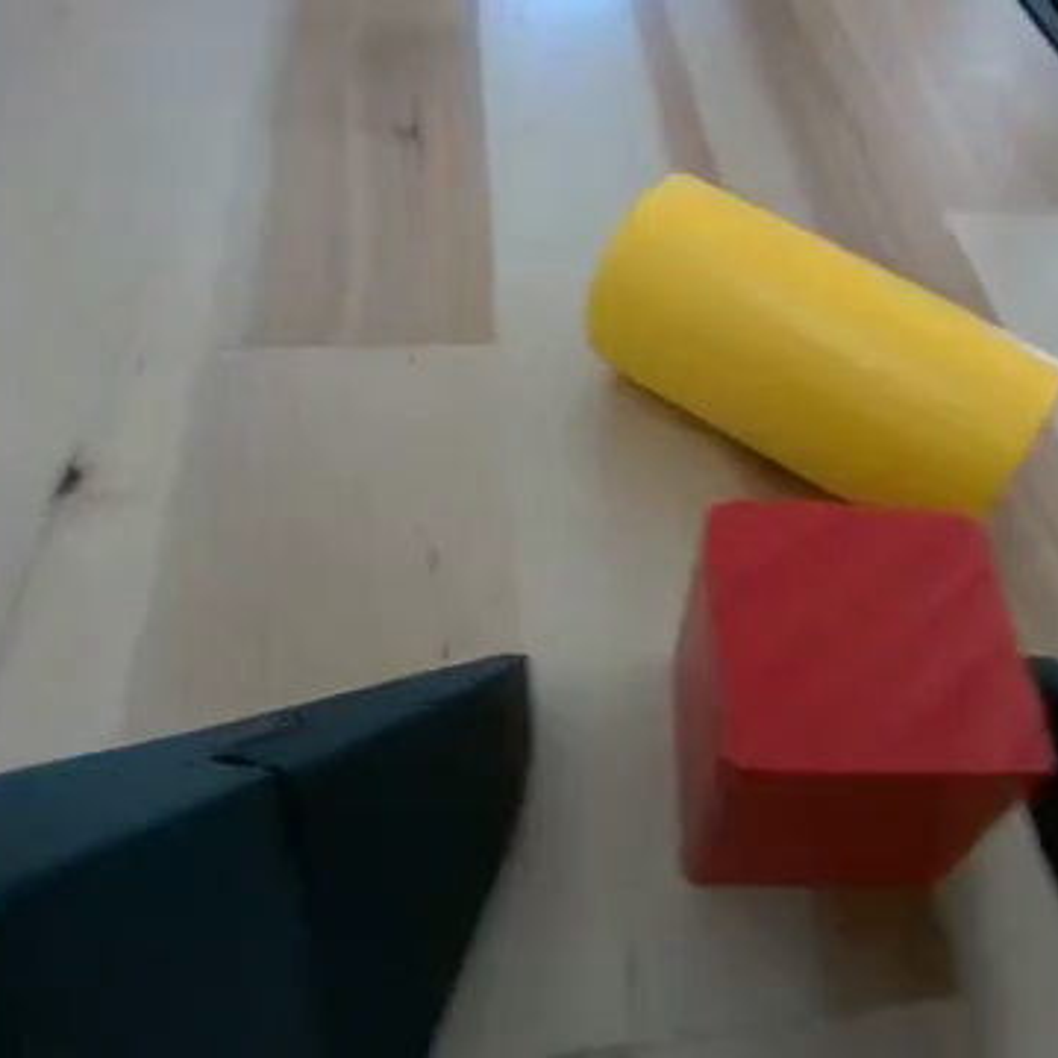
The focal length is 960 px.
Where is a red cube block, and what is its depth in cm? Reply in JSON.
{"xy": [856, 692], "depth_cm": 8.4}
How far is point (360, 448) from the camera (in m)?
0.134
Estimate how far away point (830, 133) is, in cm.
20.0
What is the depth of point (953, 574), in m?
0.093
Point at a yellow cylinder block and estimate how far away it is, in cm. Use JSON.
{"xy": [818, 348], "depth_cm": 11.8}
